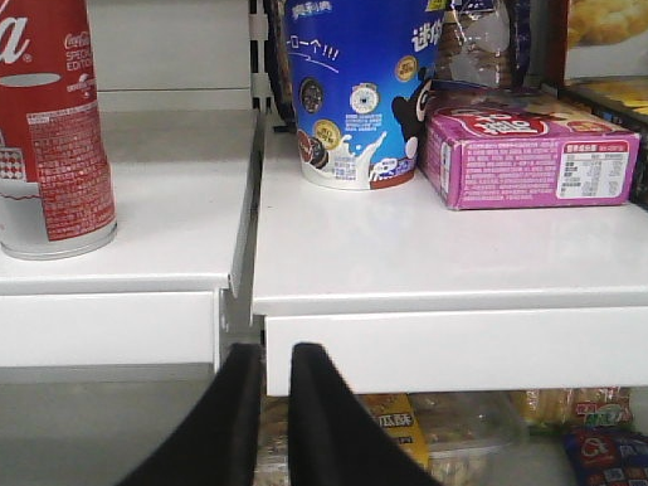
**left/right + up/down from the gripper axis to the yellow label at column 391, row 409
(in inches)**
Right by 3.8 inches / down by 9.7 inches.

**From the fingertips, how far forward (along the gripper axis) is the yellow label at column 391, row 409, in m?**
0.322 metres.

